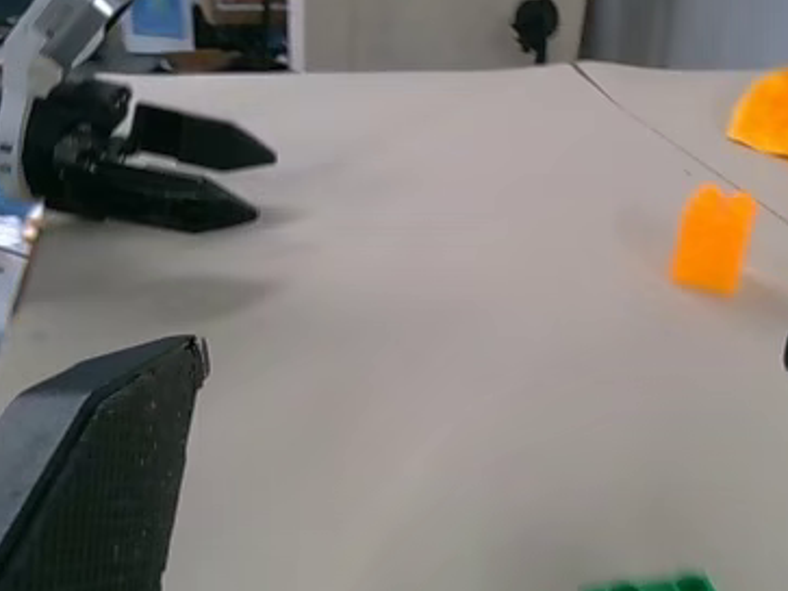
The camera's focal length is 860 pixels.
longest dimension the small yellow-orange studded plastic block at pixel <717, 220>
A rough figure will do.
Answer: 5 centimeters
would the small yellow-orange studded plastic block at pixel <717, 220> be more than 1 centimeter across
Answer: Yes
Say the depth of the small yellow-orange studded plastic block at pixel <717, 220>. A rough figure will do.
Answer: 39 centimeters
